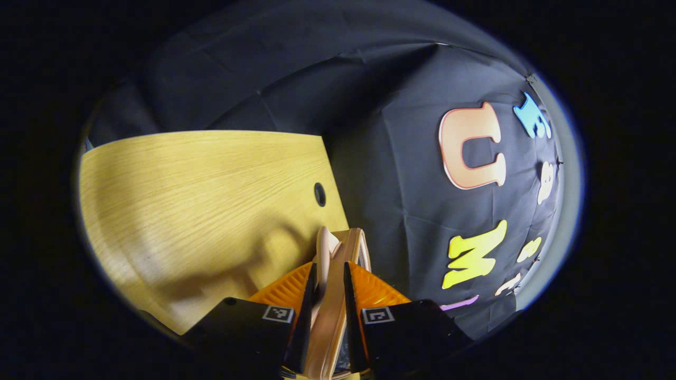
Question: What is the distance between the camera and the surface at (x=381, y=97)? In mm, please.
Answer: Roughly 365 mm from the viewpoint.

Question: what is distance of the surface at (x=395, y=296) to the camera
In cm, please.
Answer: Close to 8 cm.

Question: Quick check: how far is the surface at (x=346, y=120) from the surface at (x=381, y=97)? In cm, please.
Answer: Somewhere around 12 cm.

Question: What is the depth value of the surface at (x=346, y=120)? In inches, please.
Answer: It's 16 in away.

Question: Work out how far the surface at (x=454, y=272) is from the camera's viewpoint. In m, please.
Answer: It's 0.49 m away.

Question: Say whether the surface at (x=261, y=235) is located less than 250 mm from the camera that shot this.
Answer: yes

